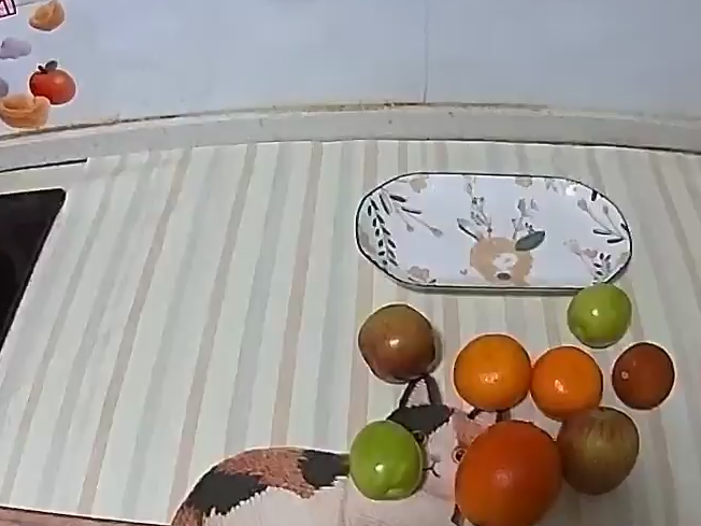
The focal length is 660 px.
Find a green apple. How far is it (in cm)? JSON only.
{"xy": [386, 463], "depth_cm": 48.0}
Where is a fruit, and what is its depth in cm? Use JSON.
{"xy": [512, 467], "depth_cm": 45.0}
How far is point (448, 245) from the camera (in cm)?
64.5
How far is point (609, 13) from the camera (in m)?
0.599
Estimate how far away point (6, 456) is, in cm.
55.4
